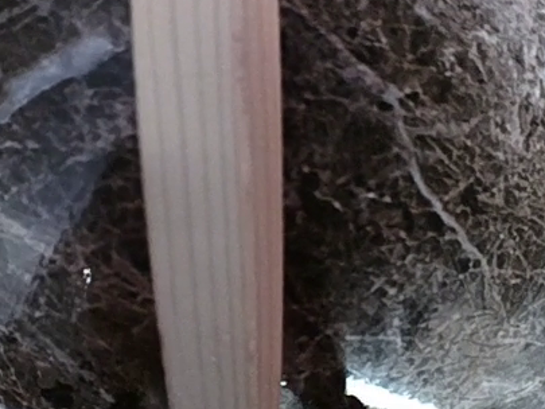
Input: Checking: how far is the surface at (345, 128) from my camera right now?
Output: 8.0 cm.
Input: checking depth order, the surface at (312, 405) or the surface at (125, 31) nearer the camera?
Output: The surface at (125, 31).
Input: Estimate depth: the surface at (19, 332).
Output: 8.6 cm.
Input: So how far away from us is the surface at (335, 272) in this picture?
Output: 8.9 cm.
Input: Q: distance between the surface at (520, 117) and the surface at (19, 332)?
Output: 11.3 cm.
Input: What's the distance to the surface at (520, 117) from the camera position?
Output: 8.4 cm.
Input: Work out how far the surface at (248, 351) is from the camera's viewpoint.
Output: 6.9 cm.
